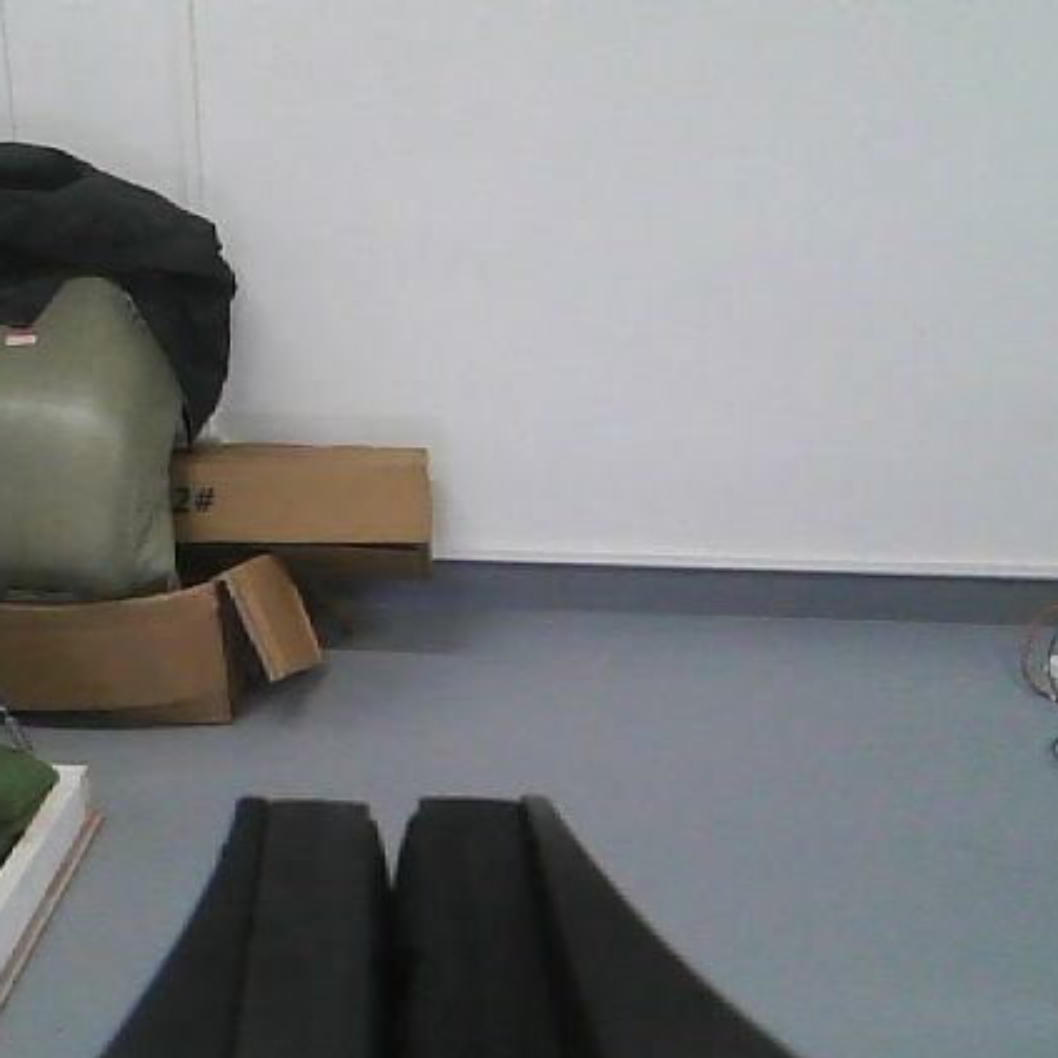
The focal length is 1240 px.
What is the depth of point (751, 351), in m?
2.288
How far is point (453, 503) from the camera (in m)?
2.438
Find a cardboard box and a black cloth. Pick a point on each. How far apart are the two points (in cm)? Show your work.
Cardboard box: at (338, 511), depth ≈ 215.7 cm
Black cloth: at (6, 218), depth ≈ 200.5 cm
Difference across the image ≈ 70.4 cm
Depth difference = 215.7 - 200.5 = 15.2 cm
Distance = √(difference across the image² + depth difference²) = √(70.4² + 15.2²) = 72.0 cm
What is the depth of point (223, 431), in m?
2.427
